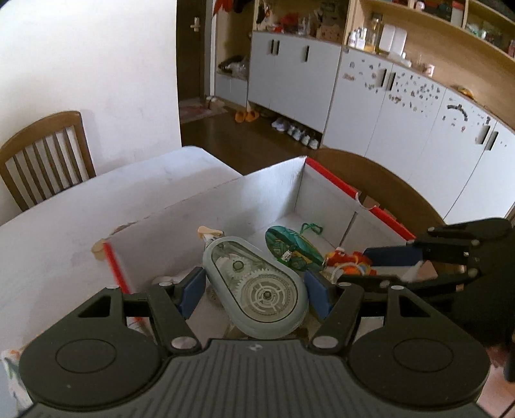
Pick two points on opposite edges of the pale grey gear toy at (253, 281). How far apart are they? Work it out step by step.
Real size ≈ 4.6 cm
Edges: (229, 319), (270, 256)
Size in the image = √((270 − 229)² + (319 − 256)²) = 75 px
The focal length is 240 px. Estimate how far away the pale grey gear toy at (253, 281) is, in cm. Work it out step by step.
Depth = focal length × real size ÷ size in the image = 240 × 4.6 ÷ 75 = 14.7 cm
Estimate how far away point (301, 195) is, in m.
0.369
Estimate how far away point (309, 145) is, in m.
2.066
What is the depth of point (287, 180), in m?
0.336
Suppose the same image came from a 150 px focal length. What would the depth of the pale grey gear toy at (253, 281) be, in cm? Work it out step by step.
Depth = focal length × real size ÷ size in the image = 150 × 4.6 ÷ 75 = 9.2 cm
